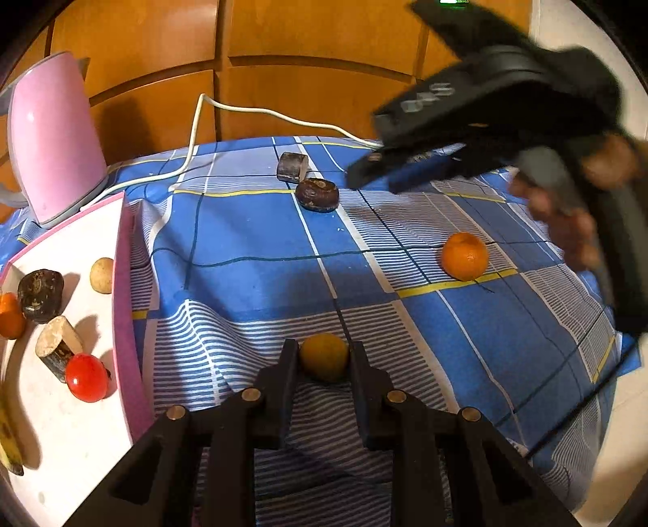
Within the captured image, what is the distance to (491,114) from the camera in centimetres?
6.4

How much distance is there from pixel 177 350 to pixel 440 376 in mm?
147

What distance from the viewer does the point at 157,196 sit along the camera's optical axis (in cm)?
21.7

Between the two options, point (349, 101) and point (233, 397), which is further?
point (349, 101)

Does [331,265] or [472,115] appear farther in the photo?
[331,265]

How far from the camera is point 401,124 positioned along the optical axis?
82 mm

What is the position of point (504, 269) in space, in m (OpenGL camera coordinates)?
(0.188, 0.014, -0.207)

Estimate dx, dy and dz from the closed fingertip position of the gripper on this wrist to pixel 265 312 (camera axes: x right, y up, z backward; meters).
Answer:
(-0.033, 0.017, -0.013)

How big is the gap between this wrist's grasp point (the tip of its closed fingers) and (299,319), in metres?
0.02

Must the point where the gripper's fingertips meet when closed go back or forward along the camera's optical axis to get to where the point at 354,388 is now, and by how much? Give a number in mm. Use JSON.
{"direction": "back", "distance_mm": 38}

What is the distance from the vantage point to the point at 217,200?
0.730 feet

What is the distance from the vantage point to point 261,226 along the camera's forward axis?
20.3 cm

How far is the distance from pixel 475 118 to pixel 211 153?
0.37 meters

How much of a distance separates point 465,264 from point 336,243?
4.12 inches

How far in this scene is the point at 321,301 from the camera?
6.10 inches

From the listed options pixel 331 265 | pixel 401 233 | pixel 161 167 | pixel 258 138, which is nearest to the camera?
pixel 331 265

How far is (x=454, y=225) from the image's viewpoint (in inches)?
9.92

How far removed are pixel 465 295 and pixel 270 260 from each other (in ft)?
0.50

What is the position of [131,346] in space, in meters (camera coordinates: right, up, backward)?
(-0.100, -0.033, -0.099)

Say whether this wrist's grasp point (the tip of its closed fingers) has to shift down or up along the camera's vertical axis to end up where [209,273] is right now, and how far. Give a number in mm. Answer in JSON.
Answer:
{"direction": "up", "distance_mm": 41}

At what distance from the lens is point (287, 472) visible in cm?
8.3

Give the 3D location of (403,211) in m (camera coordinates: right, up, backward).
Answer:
(0.090, 0.079, -0.256)

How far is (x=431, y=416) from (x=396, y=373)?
61 millimetres

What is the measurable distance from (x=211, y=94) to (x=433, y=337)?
47.7 centimetres

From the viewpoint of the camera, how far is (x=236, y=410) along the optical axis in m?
0.07

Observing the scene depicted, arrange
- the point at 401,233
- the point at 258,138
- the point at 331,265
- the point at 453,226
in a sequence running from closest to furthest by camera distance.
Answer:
the point at 331,265 → the point at 401,233 → the point at 453,226 → the point at 258,138
